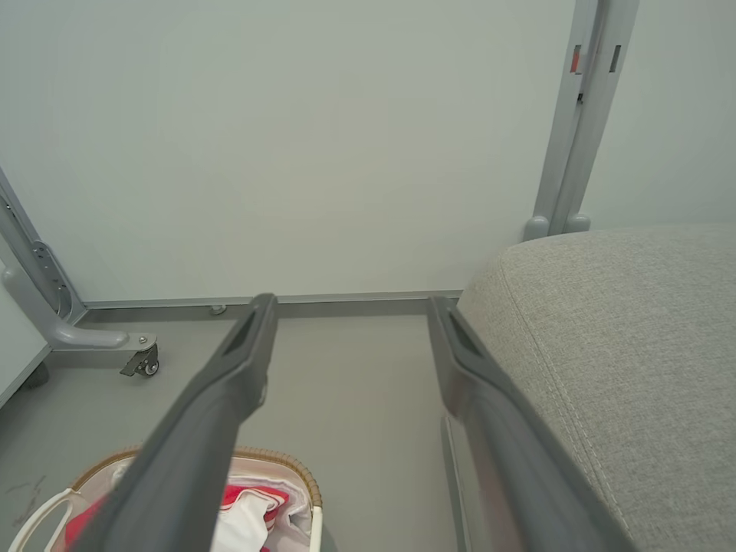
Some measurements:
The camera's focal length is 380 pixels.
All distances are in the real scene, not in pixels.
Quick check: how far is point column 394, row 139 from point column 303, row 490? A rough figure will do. My estimate is 51 centimetres.
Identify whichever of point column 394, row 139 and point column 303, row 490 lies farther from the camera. My answer is point column 394, row 139.
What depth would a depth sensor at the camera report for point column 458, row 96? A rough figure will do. Depth: 57 centimetres.
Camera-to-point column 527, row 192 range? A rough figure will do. Roughly 66 centimetres from the viewpoint.
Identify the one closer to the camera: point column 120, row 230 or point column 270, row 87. Pretty sure it's point column 270, row 87.
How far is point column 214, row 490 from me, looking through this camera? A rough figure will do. I'd estimate 7 centimetres.
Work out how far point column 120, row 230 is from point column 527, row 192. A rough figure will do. Close to 75 centimetres.
